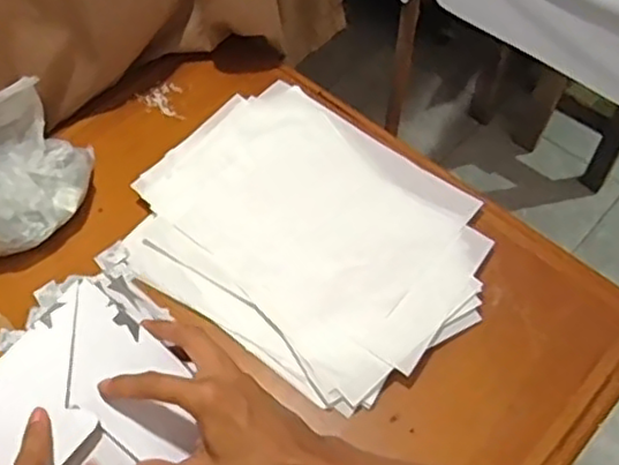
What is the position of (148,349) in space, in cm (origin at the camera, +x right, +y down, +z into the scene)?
(-12.2, 8.8, 53.2)

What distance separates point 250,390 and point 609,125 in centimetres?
153.6

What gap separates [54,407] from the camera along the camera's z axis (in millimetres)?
496

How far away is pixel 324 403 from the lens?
0.810m

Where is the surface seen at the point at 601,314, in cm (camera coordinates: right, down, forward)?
(34.2, 9.5, 86.8)

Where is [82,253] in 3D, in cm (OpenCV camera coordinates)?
(-29.7, 2.7, 90.9)

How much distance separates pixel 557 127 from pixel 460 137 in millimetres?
254

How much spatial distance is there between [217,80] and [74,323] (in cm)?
63.5

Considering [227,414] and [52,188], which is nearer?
[227,414]

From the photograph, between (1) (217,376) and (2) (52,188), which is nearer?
(1) (217,376)

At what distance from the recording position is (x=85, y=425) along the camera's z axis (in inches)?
19.74

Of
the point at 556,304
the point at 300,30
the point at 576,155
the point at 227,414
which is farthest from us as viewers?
the point at 576,155

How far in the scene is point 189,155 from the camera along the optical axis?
0.958 m

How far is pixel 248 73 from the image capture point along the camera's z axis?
1079mm

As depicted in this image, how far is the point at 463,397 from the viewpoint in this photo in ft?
2.682

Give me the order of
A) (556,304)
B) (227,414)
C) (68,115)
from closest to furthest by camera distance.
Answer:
(227,414), (556,304), (68,115)

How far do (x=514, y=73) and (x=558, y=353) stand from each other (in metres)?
1.176

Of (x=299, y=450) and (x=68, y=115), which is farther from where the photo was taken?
(x=68, y=115)

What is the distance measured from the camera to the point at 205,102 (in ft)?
3.459

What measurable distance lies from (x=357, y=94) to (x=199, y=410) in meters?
1.816

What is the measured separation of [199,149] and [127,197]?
0.395 ft

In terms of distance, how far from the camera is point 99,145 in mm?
1000

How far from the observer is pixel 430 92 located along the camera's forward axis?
87.79 inches
